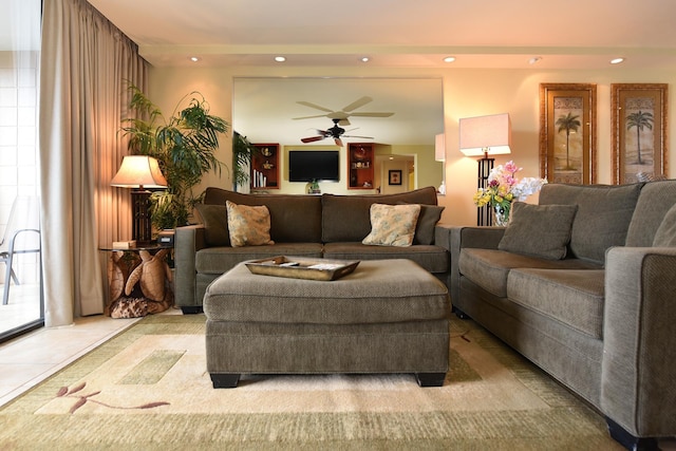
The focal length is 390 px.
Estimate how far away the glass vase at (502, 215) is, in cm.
307.4
